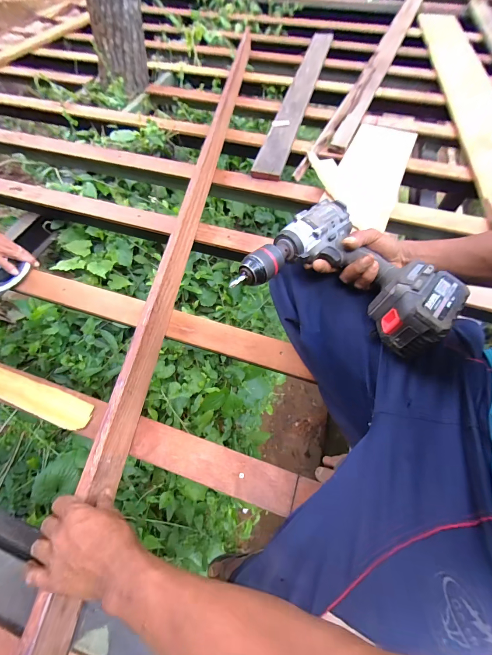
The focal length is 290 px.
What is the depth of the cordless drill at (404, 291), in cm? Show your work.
Edge pixels: (248, 254), (447, 334)
True span ≈ 30.4 cm
Span in pixels = sqrt((447 - 248)^2 + (334 - 254)^2) = 214 px
Depth = focal length * true span / span in pixels = 290 * 30.4 / 214 = 41.2 cm
